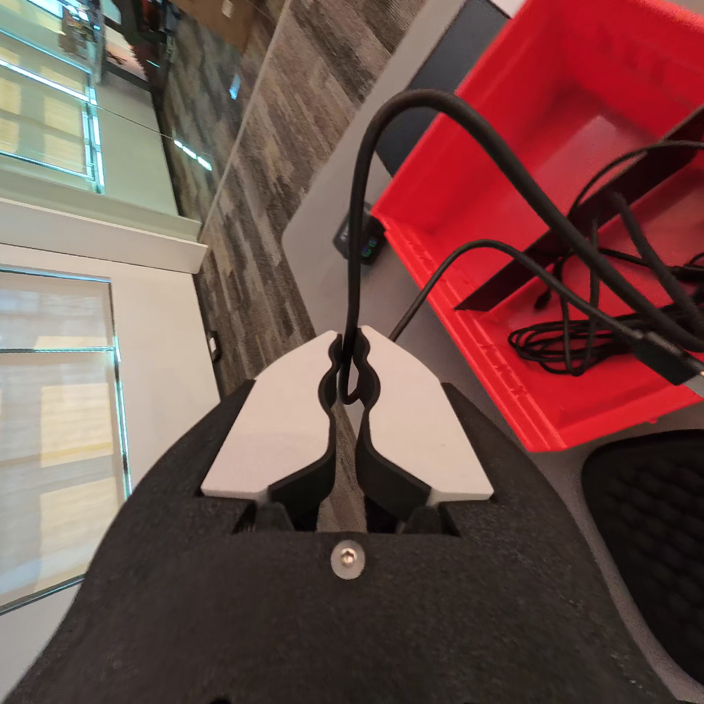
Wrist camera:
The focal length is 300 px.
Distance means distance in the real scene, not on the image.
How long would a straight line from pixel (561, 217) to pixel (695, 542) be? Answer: 0.30 meters
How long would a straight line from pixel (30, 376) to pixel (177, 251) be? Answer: 1.53 meters
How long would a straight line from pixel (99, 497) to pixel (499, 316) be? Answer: 2.60 meters
